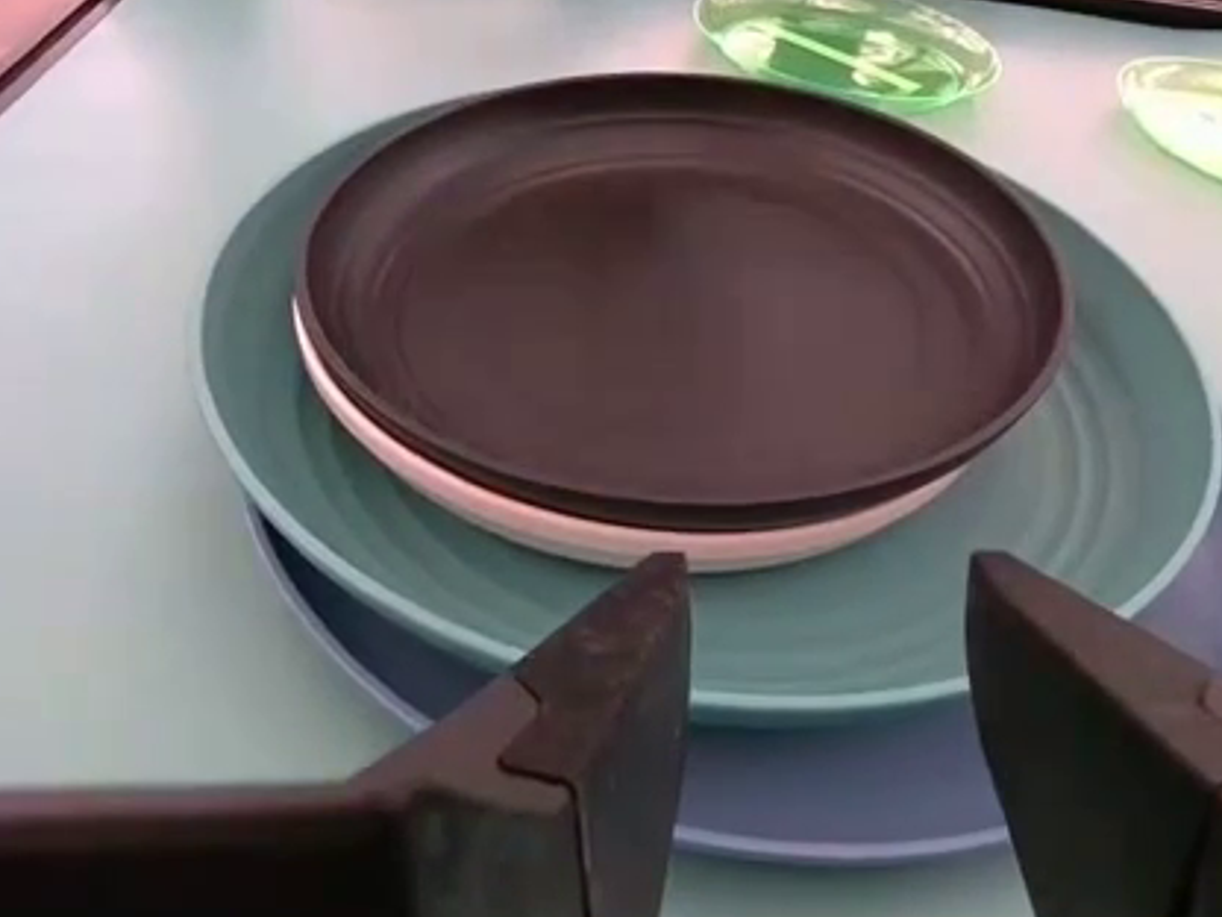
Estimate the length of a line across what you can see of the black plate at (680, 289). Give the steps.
Real span ≈ 18.7 cm
Edges: (308, 249), (1061, 357)
Apparent span = √((1061 - 308)² + (357 - 249)²) = 761 px
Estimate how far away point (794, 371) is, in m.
0.259
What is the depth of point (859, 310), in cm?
27.6
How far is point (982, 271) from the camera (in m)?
0.276
